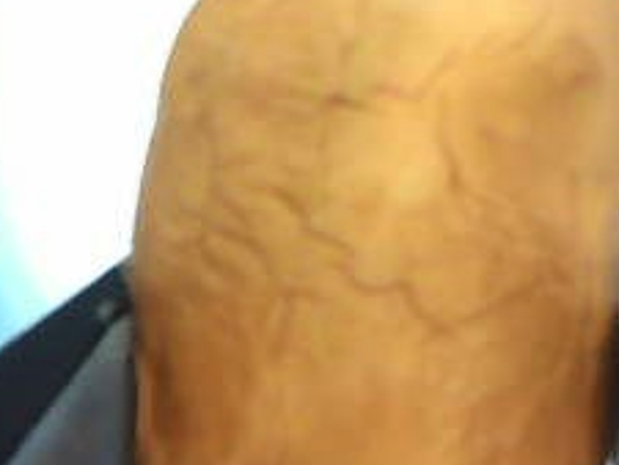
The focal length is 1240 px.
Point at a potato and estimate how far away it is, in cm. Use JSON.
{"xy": [375, 268], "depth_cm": 10.4}
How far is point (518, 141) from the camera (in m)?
0.110
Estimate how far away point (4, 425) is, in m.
0.093
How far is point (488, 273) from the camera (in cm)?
10.6
